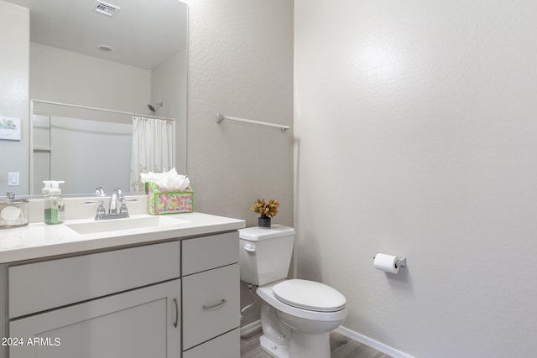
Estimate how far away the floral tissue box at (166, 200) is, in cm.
149.8
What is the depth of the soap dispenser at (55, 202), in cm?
116.4
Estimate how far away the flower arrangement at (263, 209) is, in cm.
186.5
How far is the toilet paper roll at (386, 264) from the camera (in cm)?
161.5
